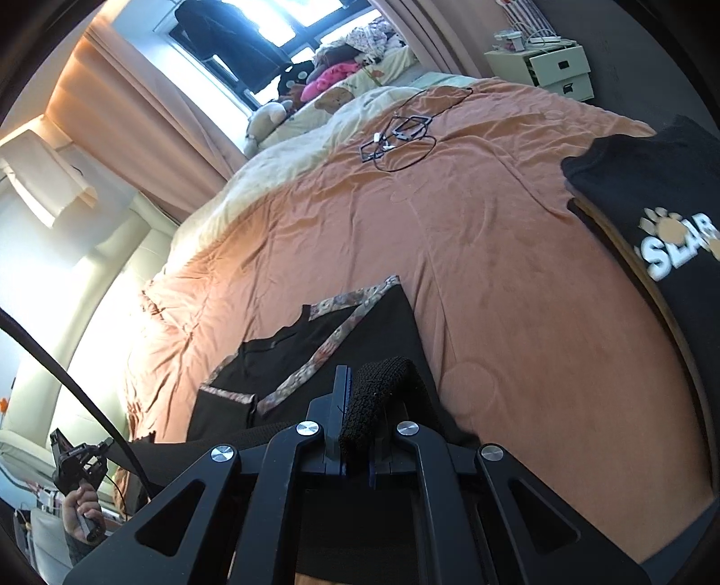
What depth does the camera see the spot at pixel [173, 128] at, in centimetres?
108 centimetres
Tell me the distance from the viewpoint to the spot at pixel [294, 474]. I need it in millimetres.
64 millimetres
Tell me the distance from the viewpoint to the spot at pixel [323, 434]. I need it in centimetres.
8 centimetres
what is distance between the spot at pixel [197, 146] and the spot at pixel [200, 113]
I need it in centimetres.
19 centimetres
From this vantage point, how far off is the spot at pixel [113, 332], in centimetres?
98 centimetres
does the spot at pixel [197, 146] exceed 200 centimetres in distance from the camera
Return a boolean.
false
